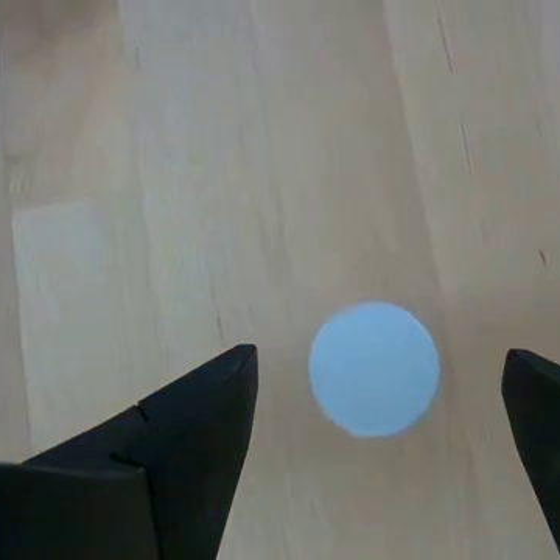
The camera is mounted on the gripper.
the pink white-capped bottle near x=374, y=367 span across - 2.6 cm
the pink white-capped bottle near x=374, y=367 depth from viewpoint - 9.9 cm
